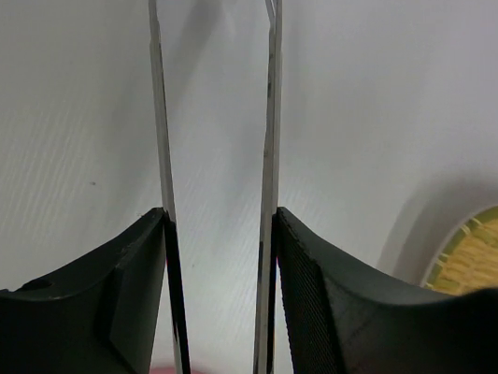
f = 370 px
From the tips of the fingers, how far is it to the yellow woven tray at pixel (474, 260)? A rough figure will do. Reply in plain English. The distance from the fingertips to the yellow woven tray at pixel (474, 260) is 231 millimeters.
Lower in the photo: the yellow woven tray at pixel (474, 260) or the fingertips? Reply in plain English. The yellow woven tray at pixel (474, 260) is lower in the photo.
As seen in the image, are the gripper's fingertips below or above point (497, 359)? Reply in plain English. The gripper's fingertips appear above point (497, 359) in the image.
